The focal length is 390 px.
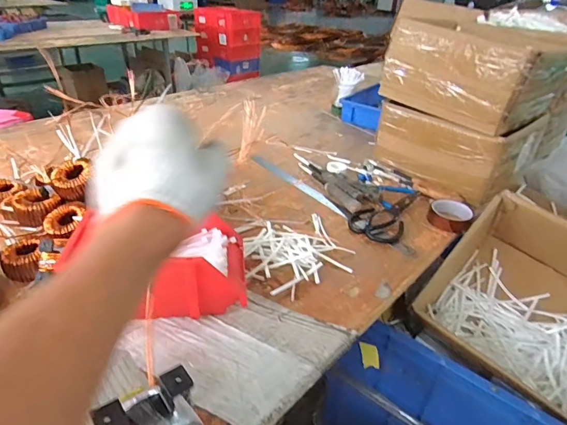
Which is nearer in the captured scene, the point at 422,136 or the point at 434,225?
the point at 434,225

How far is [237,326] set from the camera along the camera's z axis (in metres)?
0.580

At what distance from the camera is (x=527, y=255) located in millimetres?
898

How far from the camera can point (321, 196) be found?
3.005 feet

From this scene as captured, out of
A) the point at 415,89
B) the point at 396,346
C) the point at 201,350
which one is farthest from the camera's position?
the point at 415,89

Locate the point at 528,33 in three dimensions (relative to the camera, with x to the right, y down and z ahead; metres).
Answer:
(0.608, -0.445, 0.976)

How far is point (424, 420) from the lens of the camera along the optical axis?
0.743 meters

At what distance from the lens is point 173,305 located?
577 mm

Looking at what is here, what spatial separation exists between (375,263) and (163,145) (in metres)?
0.538

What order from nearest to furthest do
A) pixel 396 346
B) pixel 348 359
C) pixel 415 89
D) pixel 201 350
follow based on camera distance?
pixel 201 350
pixel 396 346
pixel 348 359
pixel 415 89

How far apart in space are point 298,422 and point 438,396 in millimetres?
649

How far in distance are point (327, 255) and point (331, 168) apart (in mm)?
361

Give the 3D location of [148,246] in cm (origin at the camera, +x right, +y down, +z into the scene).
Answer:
(-7.6, 1.9, 22.2)

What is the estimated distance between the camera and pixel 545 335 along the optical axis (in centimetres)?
78.1

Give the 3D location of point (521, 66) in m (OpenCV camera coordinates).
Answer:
(0.451, -0.276, 0.745)

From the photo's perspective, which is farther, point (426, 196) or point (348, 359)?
point (426, 196)

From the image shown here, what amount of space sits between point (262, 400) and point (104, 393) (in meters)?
0.197

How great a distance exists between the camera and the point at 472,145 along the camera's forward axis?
86.6 centimetres

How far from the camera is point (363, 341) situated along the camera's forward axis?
0.769m

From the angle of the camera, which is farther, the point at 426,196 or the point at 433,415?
the point at 426,196

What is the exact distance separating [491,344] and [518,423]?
0.195 metres

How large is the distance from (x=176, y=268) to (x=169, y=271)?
0.011 metres

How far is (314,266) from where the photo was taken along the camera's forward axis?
68.1cm
